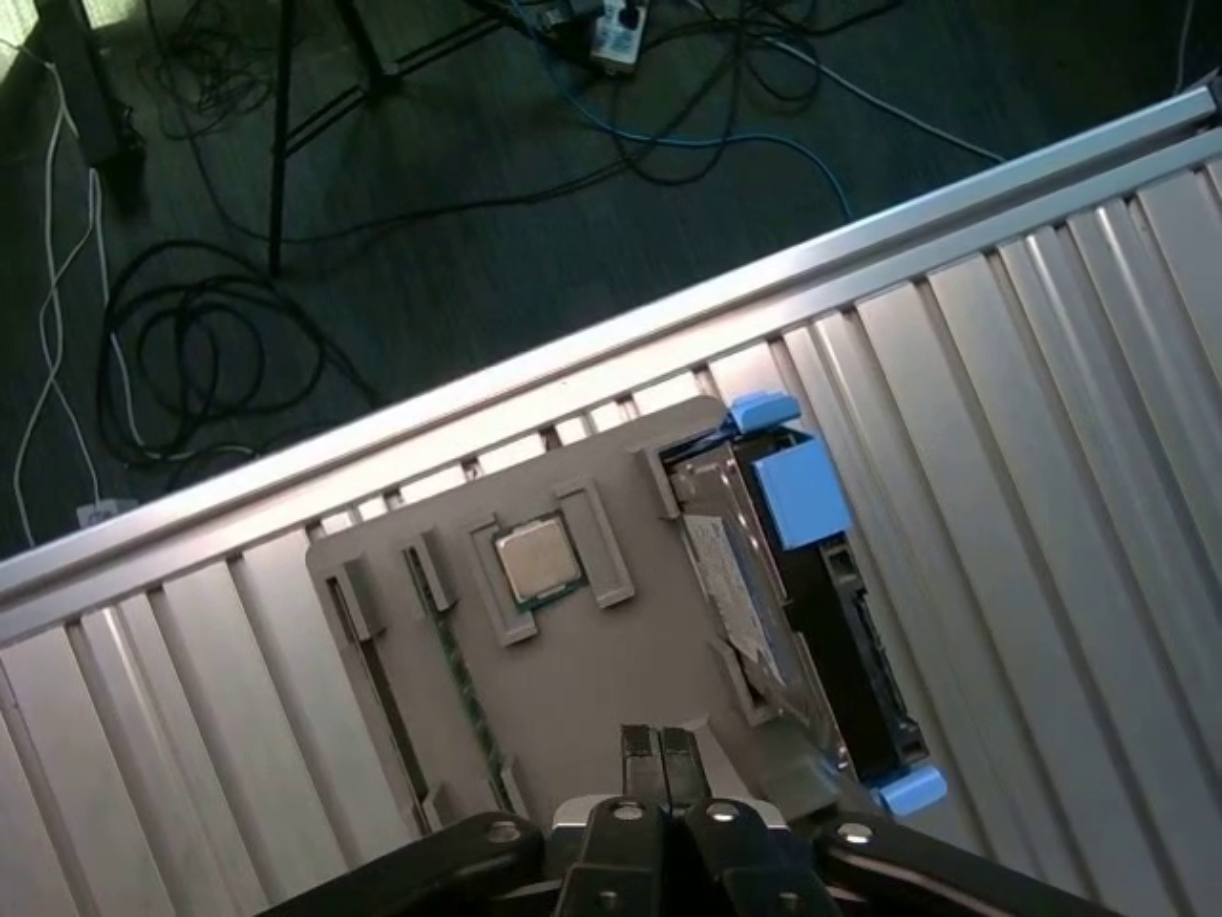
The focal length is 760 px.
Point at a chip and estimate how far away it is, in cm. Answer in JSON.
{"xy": [535, 560], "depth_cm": 34.2}
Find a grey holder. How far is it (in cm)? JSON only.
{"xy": [623, 660], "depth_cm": 35.0}
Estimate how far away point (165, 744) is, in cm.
34.7
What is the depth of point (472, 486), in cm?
35.3
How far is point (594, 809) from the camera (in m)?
0.114
